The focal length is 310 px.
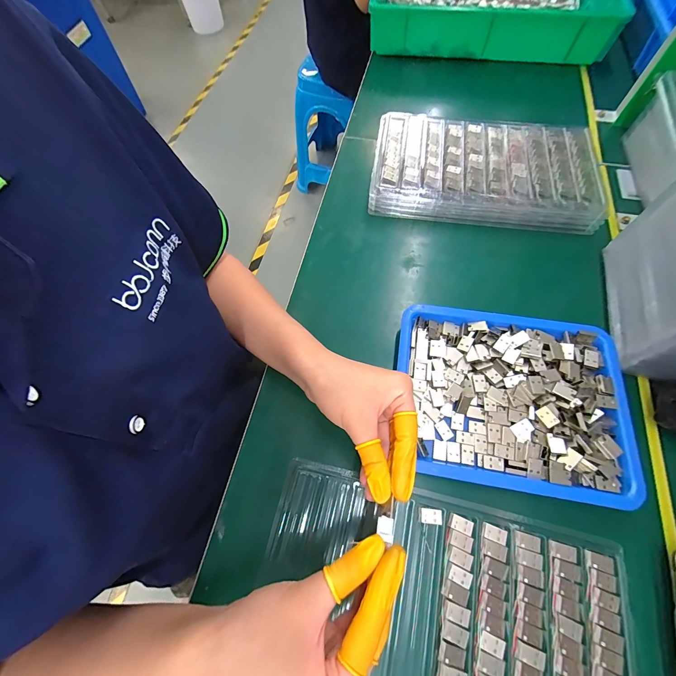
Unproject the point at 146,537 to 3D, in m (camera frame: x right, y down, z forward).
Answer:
(-0.131, 0.137, 0.213)

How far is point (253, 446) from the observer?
1.029 feet

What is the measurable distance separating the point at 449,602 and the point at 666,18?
0.85m

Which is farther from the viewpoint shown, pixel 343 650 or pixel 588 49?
pixel 588 49

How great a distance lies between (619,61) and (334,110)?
0.90 metres

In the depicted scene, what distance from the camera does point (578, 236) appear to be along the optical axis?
1.312 feet

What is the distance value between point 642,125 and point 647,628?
597mm

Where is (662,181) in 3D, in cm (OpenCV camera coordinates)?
(40.8, -19.7, 38.9)

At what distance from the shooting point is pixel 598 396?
0.966 feet

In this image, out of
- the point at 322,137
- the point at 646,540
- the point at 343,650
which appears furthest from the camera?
the point at 322,137

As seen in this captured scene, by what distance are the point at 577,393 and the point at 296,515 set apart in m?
0.29

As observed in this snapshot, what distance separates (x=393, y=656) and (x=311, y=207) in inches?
61.06

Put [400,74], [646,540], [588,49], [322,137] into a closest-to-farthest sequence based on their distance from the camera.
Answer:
[646,540]
[588,49]
[400,74]
[322,137]

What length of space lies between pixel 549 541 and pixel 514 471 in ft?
0.19

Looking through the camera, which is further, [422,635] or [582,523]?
[582,523]

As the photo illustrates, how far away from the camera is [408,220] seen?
435 millimetres

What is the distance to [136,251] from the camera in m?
0.20

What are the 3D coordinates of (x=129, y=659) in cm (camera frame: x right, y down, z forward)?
(-12.4, 19.2, 18.4)

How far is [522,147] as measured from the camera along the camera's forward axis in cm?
43.1

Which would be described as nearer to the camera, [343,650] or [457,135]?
[343,650]

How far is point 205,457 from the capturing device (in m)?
0.25

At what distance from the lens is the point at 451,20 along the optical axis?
0.55 metres

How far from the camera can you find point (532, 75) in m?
0.61
